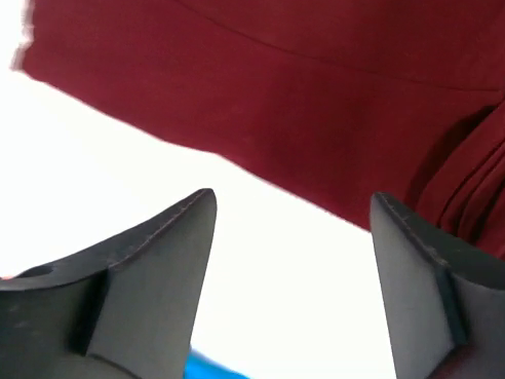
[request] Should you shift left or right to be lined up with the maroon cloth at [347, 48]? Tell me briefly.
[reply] Right.
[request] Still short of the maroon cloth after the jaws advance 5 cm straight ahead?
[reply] Yep
